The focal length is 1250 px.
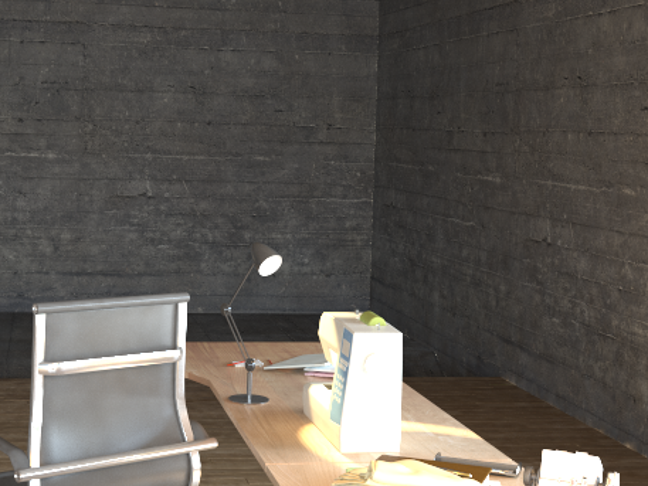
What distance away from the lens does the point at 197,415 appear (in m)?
6.26

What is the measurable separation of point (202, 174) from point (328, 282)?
138 cm

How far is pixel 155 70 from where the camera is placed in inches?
390

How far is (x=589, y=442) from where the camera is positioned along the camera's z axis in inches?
239

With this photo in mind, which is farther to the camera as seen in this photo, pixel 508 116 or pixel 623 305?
pixel 508 116

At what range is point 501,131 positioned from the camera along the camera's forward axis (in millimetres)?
7591

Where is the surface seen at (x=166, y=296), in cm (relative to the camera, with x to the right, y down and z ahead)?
(-40, 13, 314)

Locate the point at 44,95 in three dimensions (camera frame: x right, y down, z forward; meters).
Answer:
(-2.21, -1.16, 9.72)

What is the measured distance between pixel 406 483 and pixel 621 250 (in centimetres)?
413

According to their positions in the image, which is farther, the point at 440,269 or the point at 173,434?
the point at 440,269

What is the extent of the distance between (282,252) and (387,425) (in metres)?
7.52

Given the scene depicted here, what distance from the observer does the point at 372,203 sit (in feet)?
34.2

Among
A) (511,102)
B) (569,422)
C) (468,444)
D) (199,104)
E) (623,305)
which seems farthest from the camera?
(199,104)

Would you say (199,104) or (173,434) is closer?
(173,434)

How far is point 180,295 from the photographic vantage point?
3.18 meters

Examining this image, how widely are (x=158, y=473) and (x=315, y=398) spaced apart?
47 cm

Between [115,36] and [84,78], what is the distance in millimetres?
421

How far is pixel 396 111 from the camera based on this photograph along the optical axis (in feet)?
32.0

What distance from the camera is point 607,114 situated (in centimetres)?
621

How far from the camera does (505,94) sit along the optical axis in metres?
7.52

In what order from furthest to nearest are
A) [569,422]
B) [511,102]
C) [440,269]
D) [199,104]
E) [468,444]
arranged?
[199,104]
[440,269]
[511,102]
[569,422]
[468,444]

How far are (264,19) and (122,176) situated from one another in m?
1.72

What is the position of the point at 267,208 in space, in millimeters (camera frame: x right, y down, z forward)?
(-465, -281, 10220)
